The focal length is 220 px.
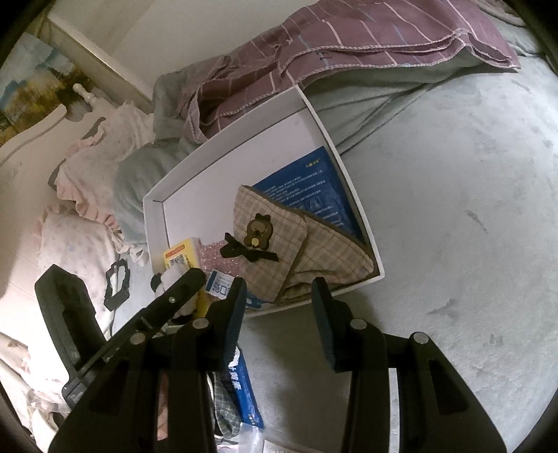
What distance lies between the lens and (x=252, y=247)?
16.6cm

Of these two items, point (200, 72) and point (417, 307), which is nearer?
point (417, 307)

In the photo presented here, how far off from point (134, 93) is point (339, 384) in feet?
4.458

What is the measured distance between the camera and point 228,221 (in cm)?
24.4

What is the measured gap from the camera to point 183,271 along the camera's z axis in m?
0.223

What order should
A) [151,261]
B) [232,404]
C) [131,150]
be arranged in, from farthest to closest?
[131,150] → [151,261] → [232,404]

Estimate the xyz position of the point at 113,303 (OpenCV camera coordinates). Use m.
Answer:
(-0.441, 0.200, 0.427)

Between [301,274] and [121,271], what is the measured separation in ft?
1.954

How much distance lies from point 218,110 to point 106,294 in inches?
22.73

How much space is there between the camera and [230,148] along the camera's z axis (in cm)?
25.1

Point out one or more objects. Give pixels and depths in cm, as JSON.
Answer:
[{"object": "plaid pouch", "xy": [279, 240], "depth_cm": 15.6}]

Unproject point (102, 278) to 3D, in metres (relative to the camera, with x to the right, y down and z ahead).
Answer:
(-0.532, 0.151, 0.479)

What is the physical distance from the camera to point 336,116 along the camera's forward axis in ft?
0.696

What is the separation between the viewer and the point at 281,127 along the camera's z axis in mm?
224

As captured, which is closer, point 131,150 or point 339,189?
point 339,189

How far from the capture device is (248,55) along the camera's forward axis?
1.786ft

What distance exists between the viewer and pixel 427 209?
15.8 centimetres

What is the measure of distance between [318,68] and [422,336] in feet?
0.755
